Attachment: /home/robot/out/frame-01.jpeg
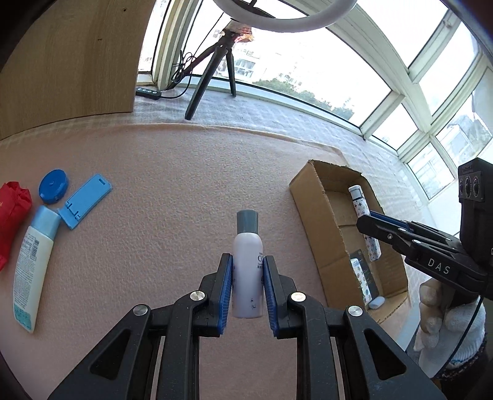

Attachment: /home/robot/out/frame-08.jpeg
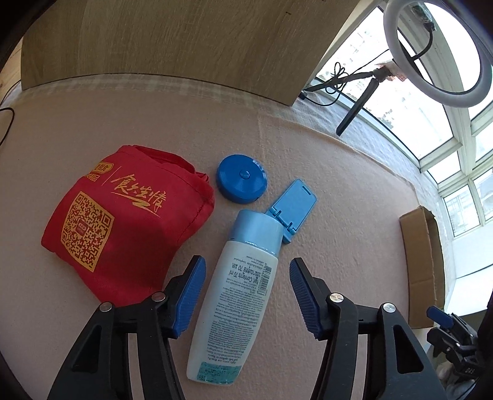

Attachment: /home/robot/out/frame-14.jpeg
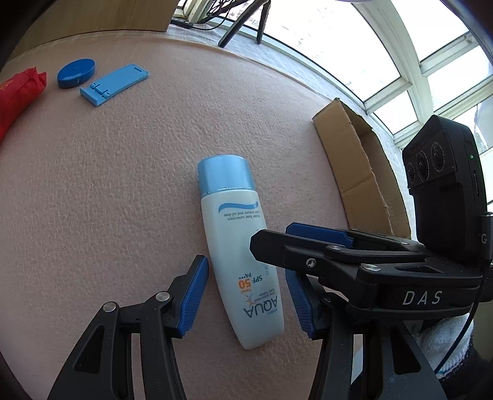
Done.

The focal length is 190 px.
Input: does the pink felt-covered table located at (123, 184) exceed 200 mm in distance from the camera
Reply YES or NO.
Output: NO
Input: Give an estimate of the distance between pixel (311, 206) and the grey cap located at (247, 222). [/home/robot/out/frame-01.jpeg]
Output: It comes to 165 mm.
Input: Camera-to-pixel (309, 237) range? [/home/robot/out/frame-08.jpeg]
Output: 196 mm.
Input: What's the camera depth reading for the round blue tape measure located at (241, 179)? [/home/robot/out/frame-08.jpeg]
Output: Maybe 174 mm.
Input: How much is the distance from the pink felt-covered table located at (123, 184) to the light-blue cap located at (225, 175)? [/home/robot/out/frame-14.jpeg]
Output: Close to 77 mm.
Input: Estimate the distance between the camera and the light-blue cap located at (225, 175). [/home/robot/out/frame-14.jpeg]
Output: Roughly 129 mm from the viewpoint.
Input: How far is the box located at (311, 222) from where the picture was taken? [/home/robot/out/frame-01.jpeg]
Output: I'd say 263 mm.
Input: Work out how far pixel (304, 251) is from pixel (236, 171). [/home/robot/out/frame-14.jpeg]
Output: I'd say 75 mm.
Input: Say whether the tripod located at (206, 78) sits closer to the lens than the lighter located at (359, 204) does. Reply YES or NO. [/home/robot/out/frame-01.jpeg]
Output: NO
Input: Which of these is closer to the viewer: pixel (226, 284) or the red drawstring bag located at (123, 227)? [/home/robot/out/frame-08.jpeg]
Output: It's the red drawstring bag located at (123, 227).
